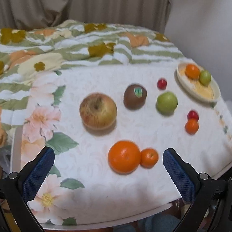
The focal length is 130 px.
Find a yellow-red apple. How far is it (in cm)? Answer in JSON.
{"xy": [98, 111], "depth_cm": 22.7}
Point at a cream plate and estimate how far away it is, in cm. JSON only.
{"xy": [215, 92], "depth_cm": 35.8}
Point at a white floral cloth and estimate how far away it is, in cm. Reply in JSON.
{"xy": [88, 184], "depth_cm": 20.2}
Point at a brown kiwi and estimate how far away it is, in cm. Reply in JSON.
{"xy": [135, 96], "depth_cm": 28.1}
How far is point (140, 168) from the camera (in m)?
0.225
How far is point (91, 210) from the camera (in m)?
0.173
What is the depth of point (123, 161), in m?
0.194
